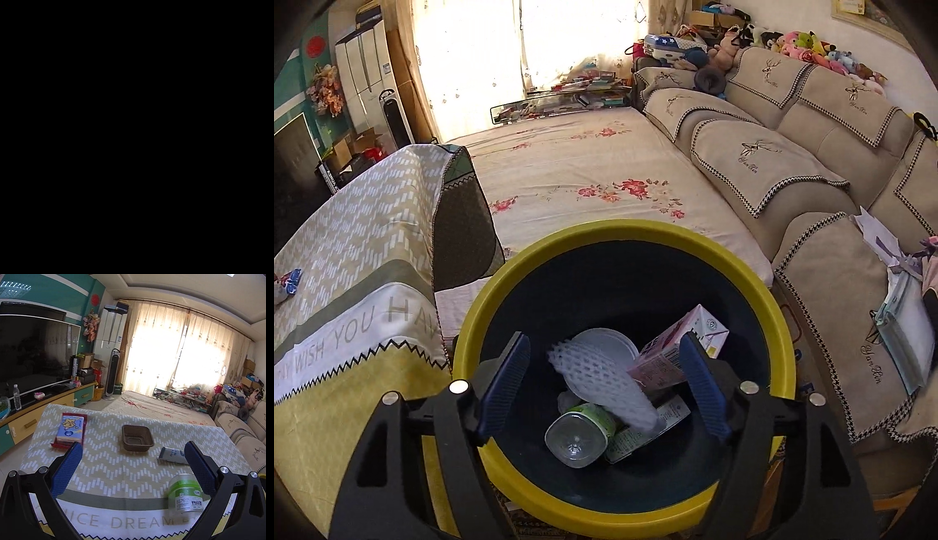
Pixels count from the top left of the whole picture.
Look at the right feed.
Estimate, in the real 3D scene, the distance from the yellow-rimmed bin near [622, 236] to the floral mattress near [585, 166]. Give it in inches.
Approximately 44.6 inches.

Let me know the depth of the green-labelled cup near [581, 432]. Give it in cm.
It's roughly 18.8 centimetres from the lens.

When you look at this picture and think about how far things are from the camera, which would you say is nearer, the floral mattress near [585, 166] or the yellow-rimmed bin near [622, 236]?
The yellow-rimmed bin is in front.

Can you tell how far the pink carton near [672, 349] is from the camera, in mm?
I'd say 193 millimetres.

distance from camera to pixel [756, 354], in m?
Roughly 0.161 metres from the viewpoint.

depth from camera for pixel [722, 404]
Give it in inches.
It's roughly 2.6 inches from the lens.

